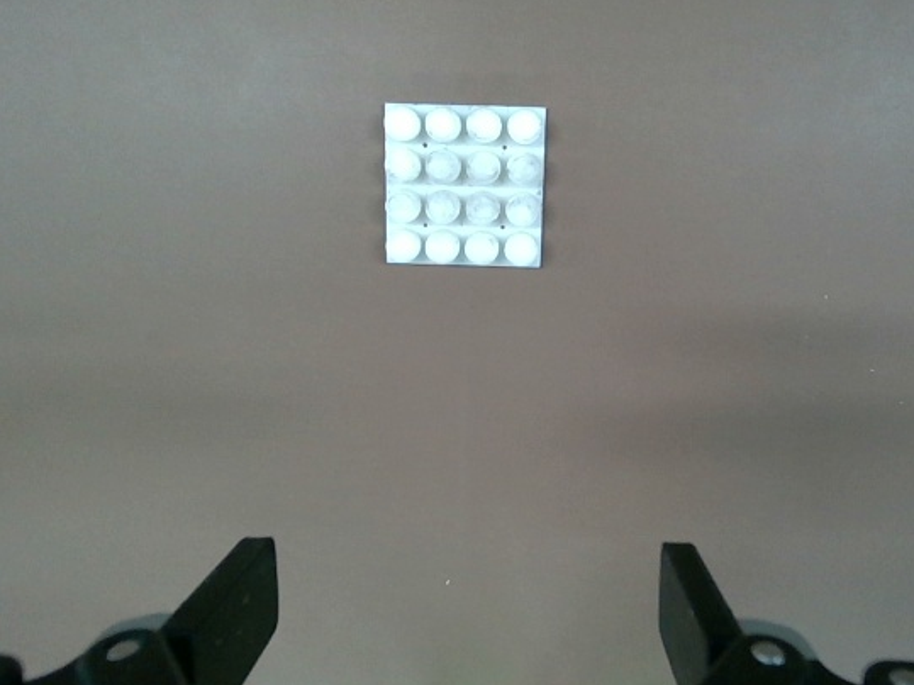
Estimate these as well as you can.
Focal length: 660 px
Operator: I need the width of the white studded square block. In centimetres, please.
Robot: I'd say 12.8 cm.
